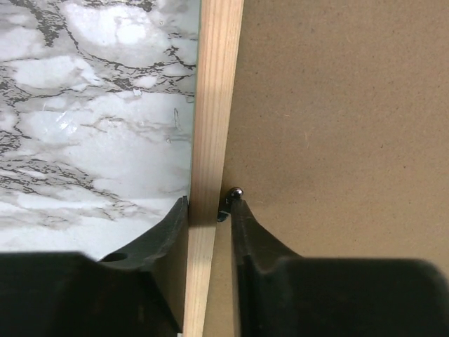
(1) Say whether the arm needs to shift left or right to align with the marble.
Solution: Left, no doubt.
(2) How far to go forward till I'm level with the marble? Round it.
Solution: Around 3 cm to go.
